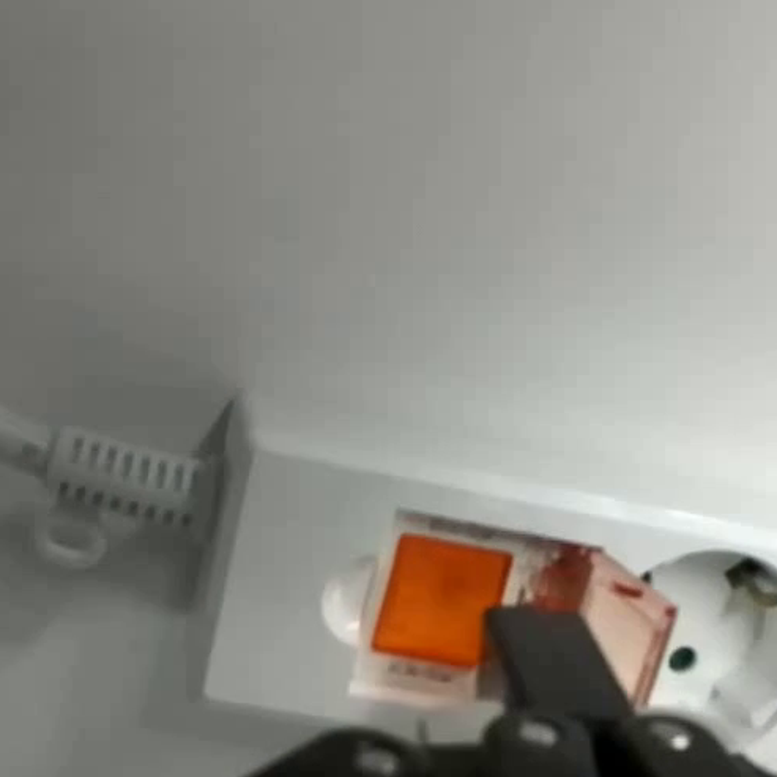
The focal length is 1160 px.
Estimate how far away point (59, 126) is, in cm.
19.9
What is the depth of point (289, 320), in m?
0.213
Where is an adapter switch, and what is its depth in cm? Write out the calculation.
Pixel: (443, 598)
Opposite edges: (426, 663), (455, 542)
Apparent size = sqrt((455 - 426)^2 + (663 - 542)^2) = 124 px
Actual size ≈ 2.2 cm
Distance from the camera = focal length * actual size / apparent size = 1160 * 2.2 / 124 = 20.6 cm
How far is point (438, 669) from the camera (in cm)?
20.3
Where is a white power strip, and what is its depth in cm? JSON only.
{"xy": [279, 613], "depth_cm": 19.4}
